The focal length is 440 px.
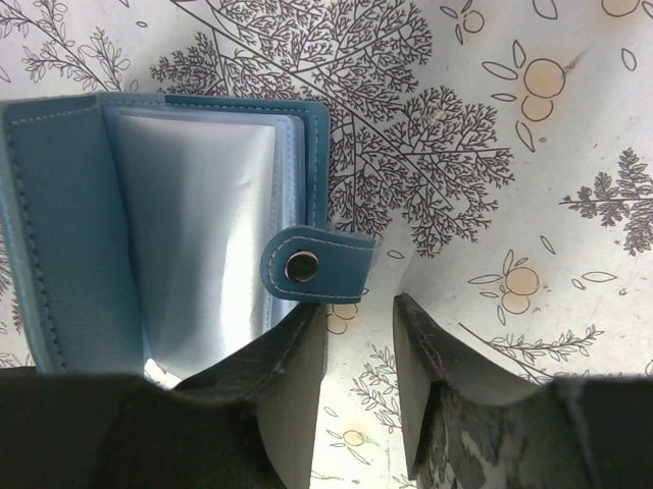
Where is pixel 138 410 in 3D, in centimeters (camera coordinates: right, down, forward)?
(-1.5, 1.3, 3.6)

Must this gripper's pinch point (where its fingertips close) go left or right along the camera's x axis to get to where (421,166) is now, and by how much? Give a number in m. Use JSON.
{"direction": "right", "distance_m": 0.018}

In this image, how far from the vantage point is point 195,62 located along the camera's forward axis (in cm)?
14.7

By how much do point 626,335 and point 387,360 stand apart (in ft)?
0.26

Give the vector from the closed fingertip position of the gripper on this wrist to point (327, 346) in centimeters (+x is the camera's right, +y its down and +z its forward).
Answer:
(-1.1, 1.8, 1.7)

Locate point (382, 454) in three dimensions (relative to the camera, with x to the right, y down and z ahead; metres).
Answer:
(0.022, 0.084, 0.174)

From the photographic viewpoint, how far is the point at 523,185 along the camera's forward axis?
12.5cm

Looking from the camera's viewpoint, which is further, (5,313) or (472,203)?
(5,313)

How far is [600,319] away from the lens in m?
0.13

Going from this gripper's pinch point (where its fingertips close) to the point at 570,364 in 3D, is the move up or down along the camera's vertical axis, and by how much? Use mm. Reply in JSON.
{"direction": "down", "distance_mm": 19}

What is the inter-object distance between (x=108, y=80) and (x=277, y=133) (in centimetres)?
8.0

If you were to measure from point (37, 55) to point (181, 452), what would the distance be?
17.5 cm

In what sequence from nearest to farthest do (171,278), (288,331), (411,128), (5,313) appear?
(288,331)
(411,128)
(171,278)
(5,313)

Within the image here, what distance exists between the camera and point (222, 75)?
0.14m

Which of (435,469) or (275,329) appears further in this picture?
(275,329)

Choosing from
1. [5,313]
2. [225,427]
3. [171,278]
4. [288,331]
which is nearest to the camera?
[225,427]

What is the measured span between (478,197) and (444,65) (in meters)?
0.04

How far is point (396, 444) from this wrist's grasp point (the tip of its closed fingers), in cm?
6.4

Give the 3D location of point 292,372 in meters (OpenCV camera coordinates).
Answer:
(-0.006, 0.024, 0.085)

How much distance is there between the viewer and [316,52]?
0.435 feet

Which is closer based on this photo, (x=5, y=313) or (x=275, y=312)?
(x=275, y=312)

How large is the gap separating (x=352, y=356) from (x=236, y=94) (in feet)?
0.33

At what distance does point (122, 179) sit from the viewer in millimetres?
141

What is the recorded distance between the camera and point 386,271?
0.485ft

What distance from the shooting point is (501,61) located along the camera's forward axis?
0.383 ft

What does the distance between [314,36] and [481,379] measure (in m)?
0.11

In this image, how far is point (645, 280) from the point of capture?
12.2 cm
